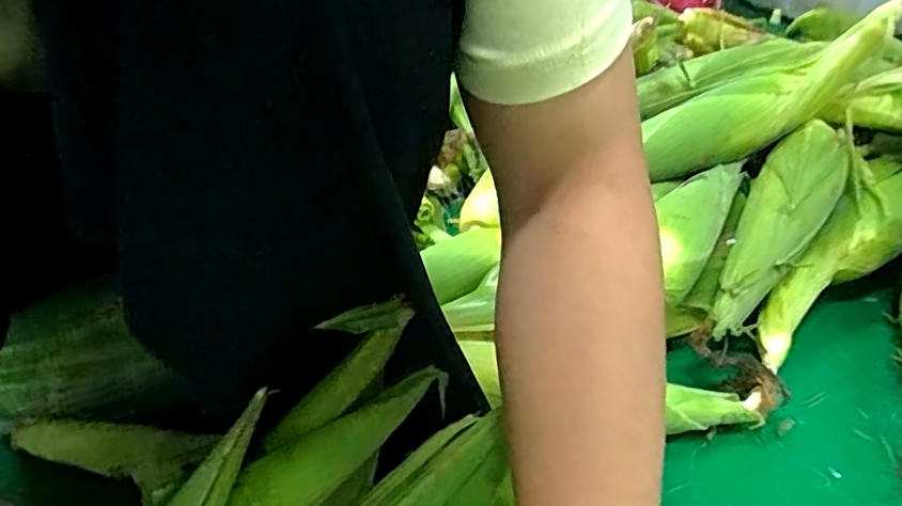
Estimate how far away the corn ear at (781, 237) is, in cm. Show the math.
Edges: (838, 130), (714, 337)
Actual size: about 22.0 cm
Size in the image = sqrt((838 - 714)^2 + (337 - 130)^2) = 241 px
Focal length: about 640 px
Depth = focal length * actual size / size in the image = 640 * 22.0 / 241 = 58.4 cm
